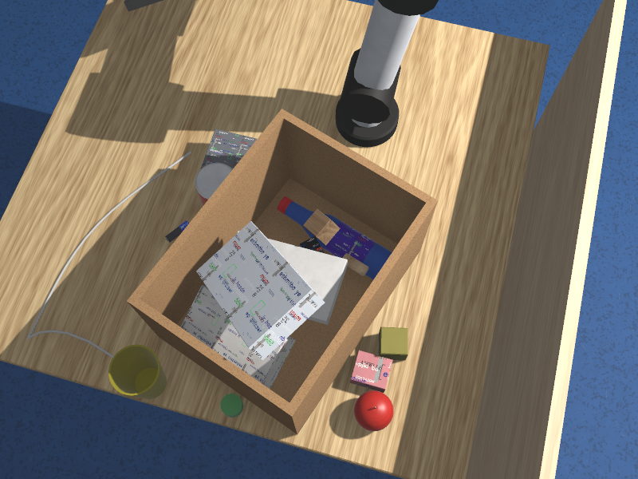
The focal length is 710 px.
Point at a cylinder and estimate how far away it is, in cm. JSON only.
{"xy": [231, 405], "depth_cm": 118.9}
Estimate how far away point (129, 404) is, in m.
2.10
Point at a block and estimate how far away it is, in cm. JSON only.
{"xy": [393, 343], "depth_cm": 120.3}
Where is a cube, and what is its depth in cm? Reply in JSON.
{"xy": [321, 227], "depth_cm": 114.7}
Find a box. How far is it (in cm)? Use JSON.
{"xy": [371, 371], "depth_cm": 119.8}
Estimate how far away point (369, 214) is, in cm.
128.2
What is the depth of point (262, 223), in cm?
133.4
